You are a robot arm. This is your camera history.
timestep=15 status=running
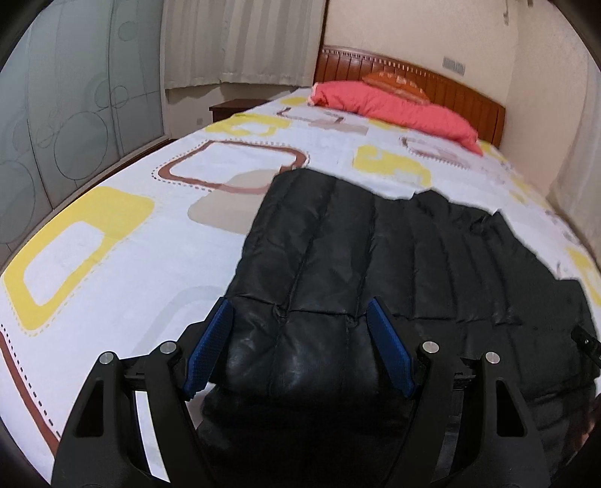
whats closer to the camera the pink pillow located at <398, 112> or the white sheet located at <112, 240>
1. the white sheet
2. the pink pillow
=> 1
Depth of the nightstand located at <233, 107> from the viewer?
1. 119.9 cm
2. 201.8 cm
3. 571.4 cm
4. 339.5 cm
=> 1
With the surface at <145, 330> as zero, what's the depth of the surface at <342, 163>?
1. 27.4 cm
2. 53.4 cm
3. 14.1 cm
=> 1
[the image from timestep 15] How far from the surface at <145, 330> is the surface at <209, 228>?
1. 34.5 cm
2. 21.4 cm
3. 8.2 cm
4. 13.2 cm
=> 4
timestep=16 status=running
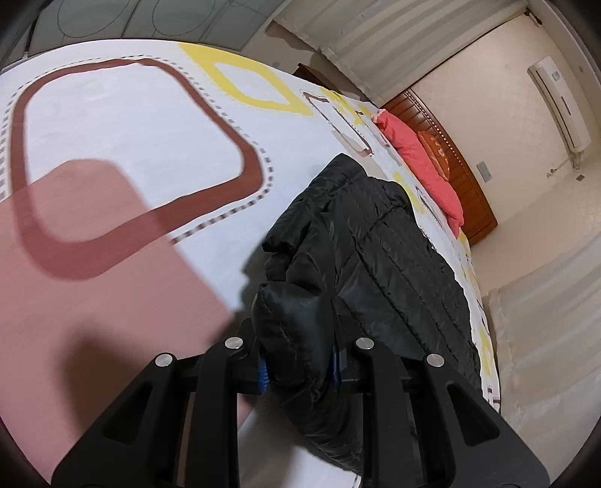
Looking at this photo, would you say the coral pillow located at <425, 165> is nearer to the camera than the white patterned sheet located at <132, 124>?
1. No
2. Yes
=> 1
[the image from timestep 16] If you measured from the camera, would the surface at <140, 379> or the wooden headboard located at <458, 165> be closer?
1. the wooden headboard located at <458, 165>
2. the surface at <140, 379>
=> 2
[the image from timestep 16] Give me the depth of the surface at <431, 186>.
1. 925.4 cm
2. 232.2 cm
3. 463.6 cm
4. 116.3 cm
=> 4
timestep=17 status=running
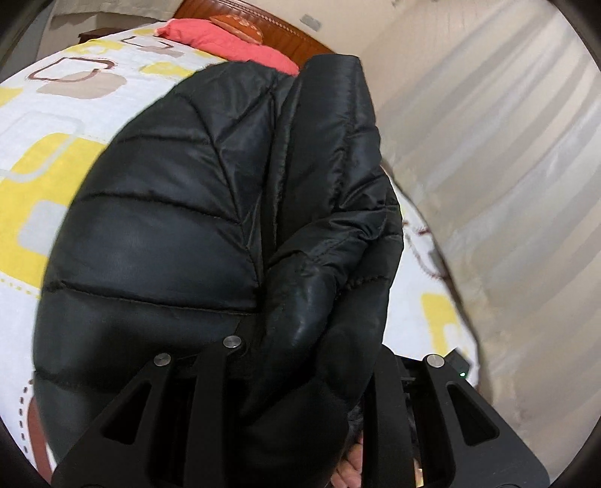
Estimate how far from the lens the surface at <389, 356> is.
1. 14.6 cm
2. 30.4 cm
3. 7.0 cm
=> 3
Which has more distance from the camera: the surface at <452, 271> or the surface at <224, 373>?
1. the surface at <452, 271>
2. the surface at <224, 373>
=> 1
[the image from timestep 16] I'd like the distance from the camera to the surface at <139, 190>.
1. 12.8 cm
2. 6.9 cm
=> 1
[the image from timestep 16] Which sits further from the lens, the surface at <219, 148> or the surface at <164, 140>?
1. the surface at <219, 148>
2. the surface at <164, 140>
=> 1
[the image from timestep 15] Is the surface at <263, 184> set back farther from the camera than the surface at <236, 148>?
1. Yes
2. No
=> 2
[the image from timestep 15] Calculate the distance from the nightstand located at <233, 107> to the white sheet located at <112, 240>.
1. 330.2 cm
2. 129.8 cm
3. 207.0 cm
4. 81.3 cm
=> 2
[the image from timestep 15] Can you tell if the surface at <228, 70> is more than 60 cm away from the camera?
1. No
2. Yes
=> 2
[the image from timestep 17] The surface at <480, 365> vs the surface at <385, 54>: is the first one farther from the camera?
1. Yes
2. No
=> 2
